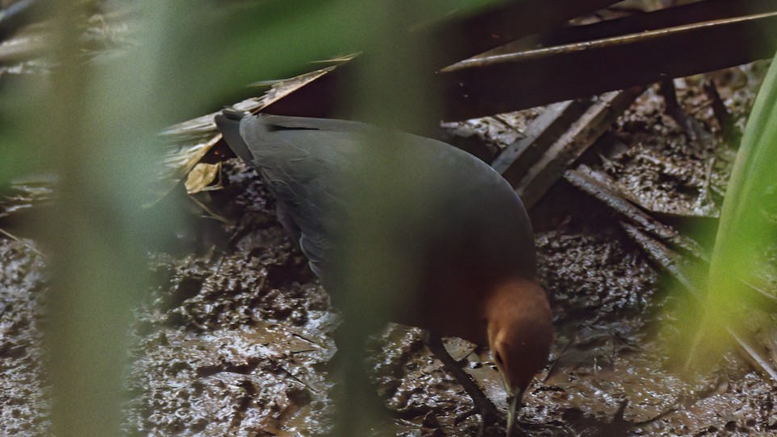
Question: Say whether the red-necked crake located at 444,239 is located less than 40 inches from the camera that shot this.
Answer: yes

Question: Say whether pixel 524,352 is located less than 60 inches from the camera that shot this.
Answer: yes

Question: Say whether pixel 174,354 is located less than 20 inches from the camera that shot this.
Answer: no

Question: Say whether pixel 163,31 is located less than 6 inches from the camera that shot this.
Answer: no

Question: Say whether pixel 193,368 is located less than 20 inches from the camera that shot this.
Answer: no

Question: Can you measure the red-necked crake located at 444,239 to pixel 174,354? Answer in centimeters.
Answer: around 18.6 centimeters

